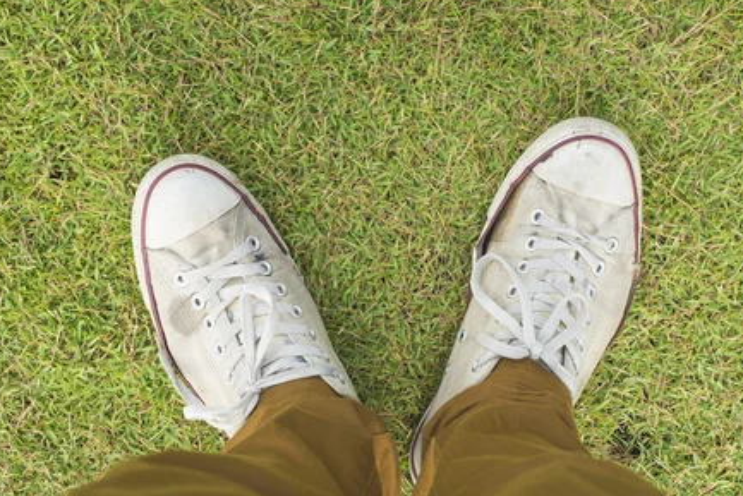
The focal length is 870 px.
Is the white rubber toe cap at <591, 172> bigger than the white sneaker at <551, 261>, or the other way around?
The white sneaker
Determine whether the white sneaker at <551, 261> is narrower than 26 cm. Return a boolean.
True
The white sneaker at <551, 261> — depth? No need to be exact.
62 cm
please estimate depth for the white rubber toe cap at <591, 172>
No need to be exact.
61 cm
